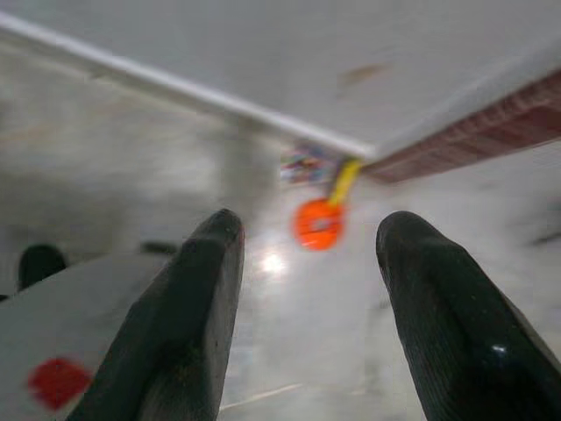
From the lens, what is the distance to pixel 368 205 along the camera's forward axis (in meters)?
0.65

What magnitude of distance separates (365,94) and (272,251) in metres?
0.37

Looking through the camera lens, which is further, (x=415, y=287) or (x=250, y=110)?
(x=250, y=110)

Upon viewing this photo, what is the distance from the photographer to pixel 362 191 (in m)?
0.65

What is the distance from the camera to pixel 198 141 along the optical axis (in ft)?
2.10

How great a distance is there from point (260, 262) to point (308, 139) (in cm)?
23.8

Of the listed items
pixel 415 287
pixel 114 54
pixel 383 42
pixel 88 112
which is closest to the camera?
pixel 415 287

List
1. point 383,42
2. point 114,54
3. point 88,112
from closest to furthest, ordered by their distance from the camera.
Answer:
point 383,42, point 114,54, point 88,112

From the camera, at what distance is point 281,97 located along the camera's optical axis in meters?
0.46

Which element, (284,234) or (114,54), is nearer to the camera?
(114,54)

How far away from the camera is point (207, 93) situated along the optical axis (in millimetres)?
549

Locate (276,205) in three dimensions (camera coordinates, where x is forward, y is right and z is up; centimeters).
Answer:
(64.8, -0.5, 0.4)

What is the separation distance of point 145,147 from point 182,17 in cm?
35.0

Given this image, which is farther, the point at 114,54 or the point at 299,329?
the point at 299,329

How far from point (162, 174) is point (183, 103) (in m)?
0.13

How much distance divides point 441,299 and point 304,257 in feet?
1.95

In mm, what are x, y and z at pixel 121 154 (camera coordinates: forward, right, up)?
(637, -285, 96)

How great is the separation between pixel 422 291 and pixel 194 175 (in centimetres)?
60.4

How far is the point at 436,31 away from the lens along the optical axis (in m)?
0.22

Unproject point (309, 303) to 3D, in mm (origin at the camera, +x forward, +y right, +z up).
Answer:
(654, 56, -175)

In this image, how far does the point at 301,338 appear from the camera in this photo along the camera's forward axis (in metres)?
0.66

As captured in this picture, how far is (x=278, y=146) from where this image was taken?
64.4 centimetres

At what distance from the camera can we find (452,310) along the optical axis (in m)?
0.06
